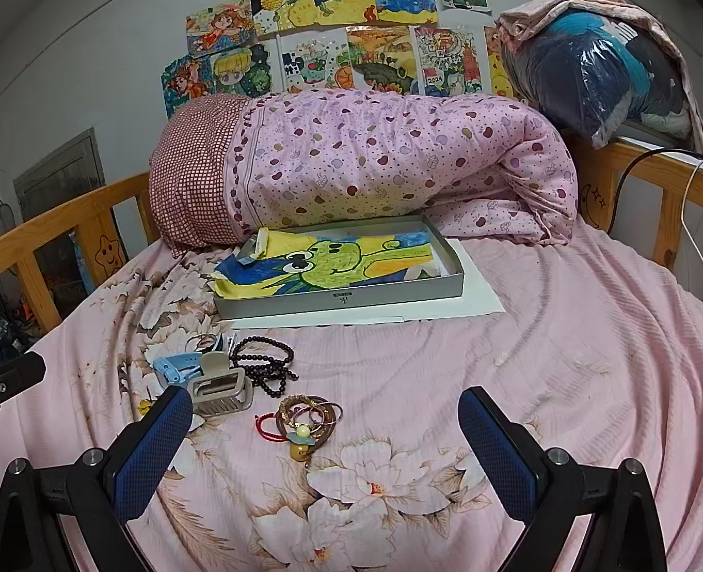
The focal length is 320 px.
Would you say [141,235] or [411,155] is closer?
[411,155]

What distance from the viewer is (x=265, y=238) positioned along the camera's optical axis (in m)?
0.596

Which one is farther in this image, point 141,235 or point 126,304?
point 141,235

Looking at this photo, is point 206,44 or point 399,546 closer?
point 399,546

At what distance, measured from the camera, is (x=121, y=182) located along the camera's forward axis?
0.603m

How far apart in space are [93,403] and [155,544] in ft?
0.705

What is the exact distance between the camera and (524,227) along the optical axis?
0.512 meters

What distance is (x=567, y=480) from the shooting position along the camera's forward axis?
0.054 metres

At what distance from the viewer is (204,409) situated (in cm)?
26.4

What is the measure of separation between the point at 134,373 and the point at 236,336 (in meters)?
0.144

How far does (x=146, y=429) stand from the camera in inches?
2.79

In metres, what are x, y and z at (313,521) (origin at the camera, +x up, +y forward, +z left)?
(-0.161, 0.174, 0.023)

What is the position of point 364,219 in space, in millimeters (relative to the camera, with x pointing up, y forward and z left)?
(129, 614, -26)

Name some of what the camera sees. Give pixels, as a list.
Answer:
- bangles (305, 415)

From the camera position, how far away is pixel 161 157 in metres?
0.618

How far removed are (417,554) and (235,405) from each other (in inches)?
8.10

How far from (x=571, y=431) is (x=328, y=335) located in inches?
11.18

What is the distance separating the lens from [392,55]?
1.014 metres
